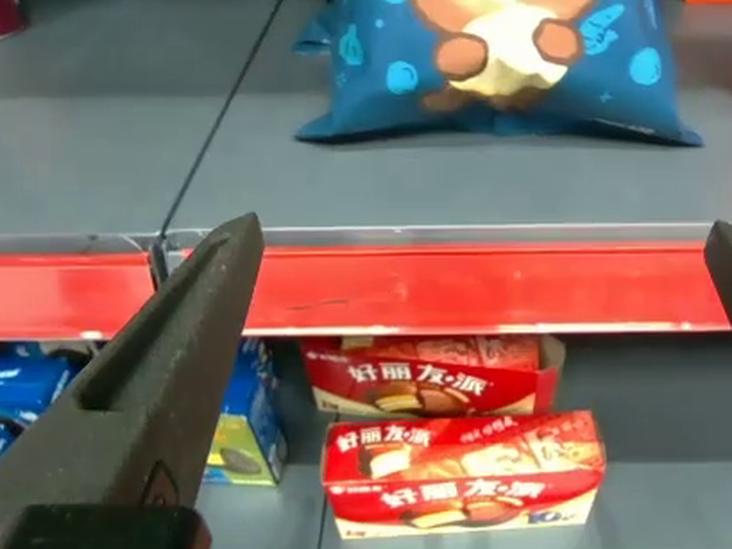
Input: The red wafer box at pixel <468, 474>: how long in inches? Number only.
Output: 9.2
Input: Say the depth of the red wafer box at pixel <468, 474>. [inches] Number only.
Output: 18.9
